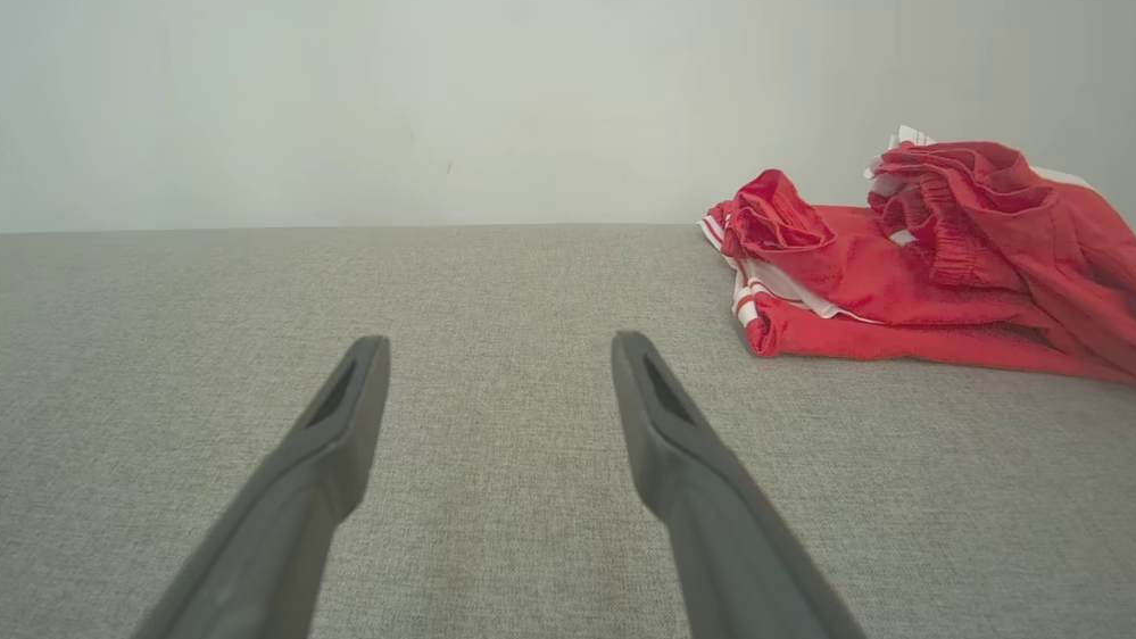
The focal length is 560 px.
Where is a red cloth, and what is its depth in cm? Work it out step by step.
Pixel: (1027, 288)
Edge pixels: (972, 364), (997, 143)
Span in the image = √((997 - 972)² + (364 - 143)²) = 222 px
Physical span ≈ 11.2 cm
Depth = focal length × physical span / span in the image = 560 × 11.2 / 222 = 28.3 cm
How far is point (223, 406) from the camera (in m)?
0.245
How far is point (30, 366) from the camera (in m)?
0.270
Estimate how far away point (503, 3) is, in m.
0.507
